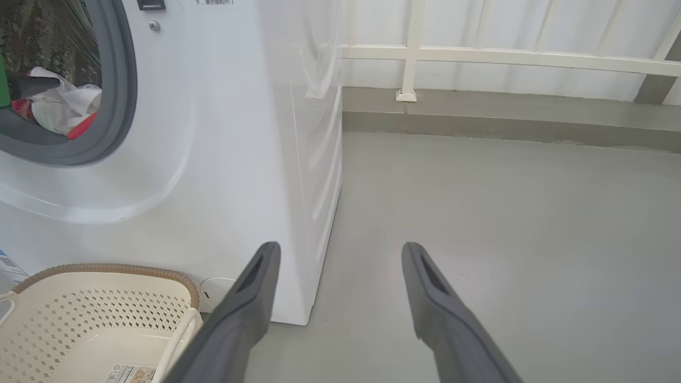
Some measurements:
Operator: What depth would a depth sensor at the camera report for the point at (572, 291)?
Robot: I'd estimate 522 millimetres.
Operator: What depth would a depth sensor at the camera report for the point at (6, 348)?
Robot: I'd estimate 359 millimetres.
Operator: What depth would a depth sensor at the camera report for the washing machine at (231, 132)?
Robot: I'd estimate 263 millimetres.
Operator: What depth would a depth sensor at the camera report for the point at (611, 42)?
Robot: I'd estimate 938 millimetres.
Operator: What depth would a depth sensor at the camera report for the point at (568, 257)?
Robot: I'd estimate 581 millimetres.
